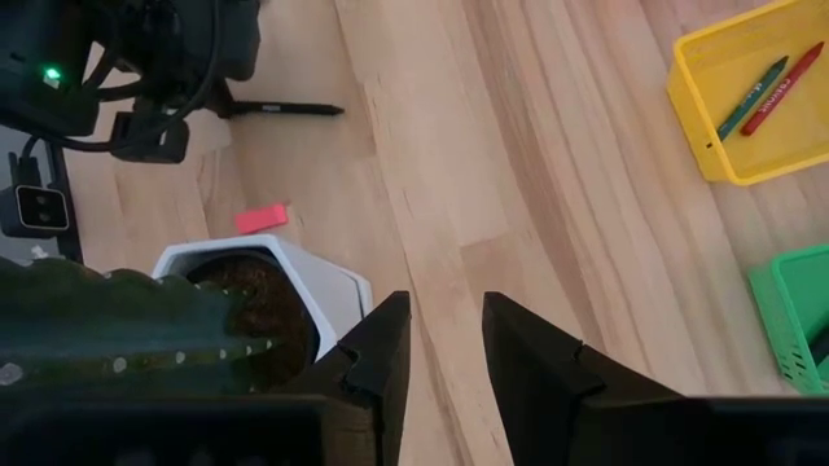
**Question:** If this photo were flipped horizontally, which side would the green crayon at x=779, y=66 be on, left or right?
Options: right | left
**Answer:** left

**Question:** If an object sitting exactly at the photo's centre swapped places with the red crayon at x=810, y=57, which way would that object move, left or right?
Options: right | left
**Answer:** right

